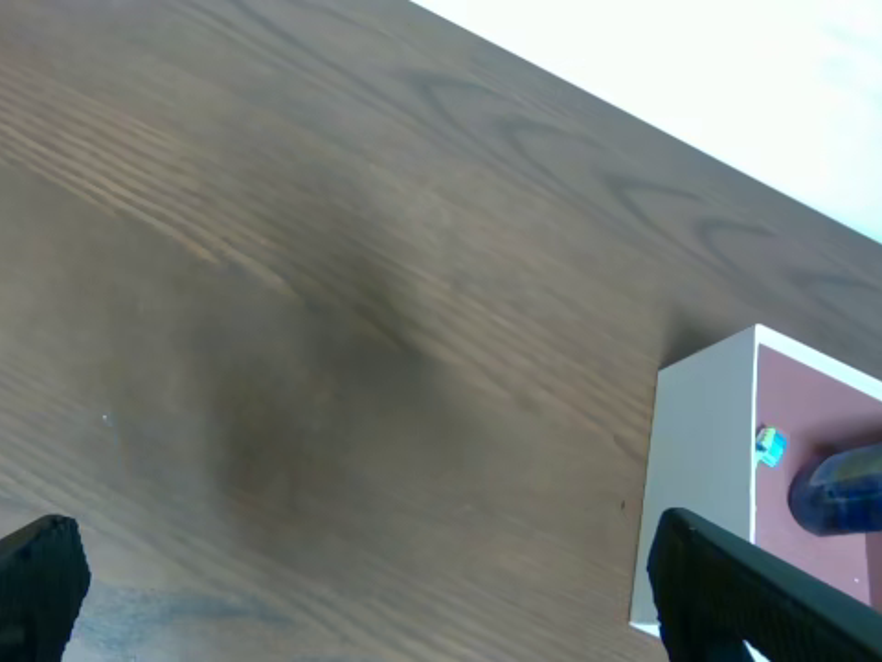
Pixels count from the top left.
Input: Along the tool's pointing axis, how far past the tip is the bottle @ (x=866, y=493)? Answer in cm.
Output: About 21.8 centimeters.
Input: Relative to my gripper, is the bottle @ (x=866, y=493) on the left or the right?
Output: Right.
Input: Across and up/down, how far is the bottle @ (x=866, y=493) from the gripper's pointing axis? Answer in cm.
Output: Right 32.1 centimeters, down 18.1 centimeters.
